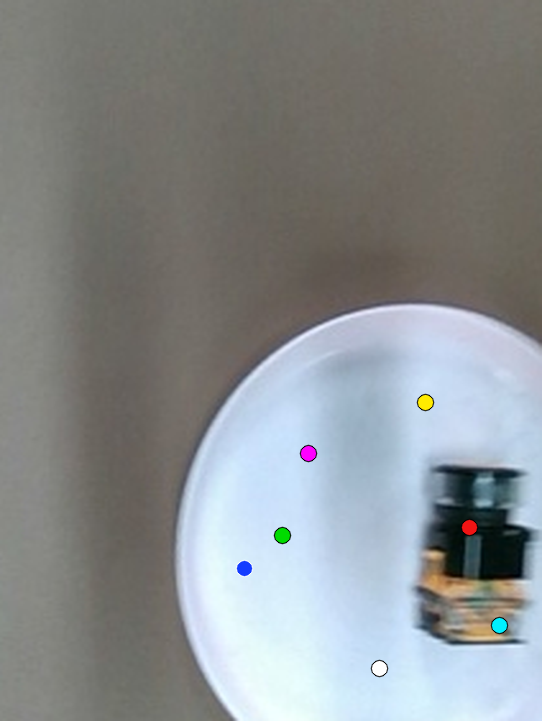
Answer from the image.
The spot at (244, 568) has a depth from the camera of fourteen inches.
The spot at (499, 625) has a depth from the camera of fourteen inches.
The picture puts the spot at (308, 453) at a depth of fifteen inches.
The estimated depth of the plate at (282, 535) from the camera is fifteen inches.
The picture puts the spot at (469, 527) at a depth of fourteen inches.
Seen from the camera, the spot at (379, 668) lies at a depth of fifteen inches.
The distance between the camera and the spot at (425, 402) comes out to fifteen inches.
